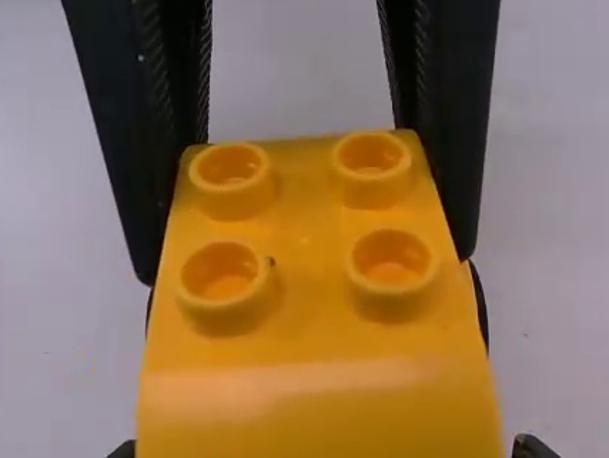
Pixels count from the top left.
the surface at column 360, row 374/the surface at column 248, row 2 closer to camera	The surface at column 360, row 374.
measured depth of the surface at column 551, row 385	11.4 cm.
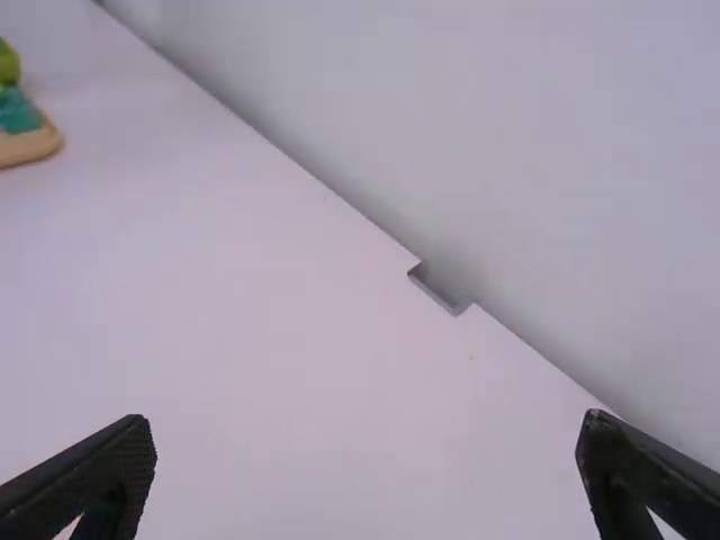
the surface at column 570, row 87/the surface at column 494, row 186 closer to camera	The surface at column 570, row 87.
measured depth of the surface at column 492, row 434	33.5 cm.
